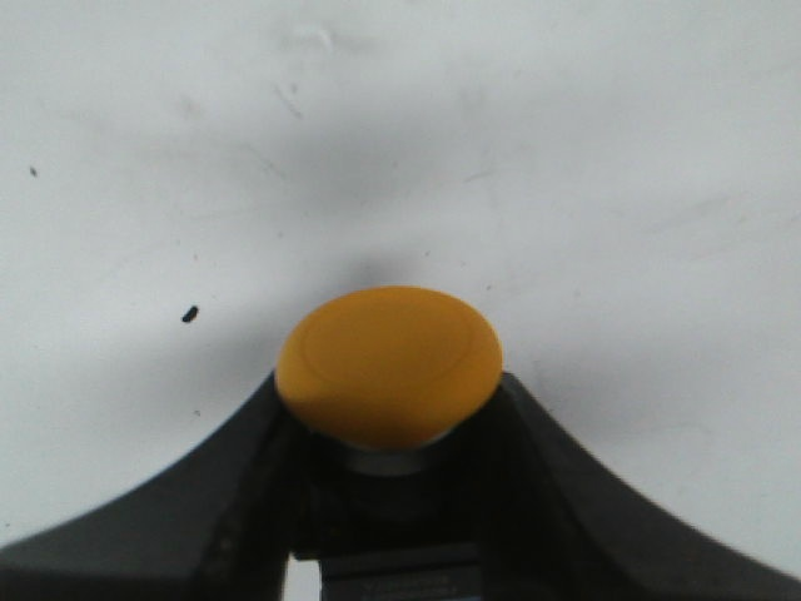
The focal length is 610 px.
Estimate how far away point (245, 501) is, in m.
0.075
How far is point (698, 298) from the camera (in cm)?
19.9
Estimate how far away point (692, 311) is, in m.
0.199
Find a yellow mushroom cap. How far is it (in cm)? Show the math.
Location: (389, 363)
Opposite edges: (275, 368), (502, 368)
Size in pixels = 502 - 275 = 227 px
True size ≈ 3.9 cm
Distance from the camera = focal length × true size / size in pixels = 610 × 3.9 / 227 = 10.5 cm
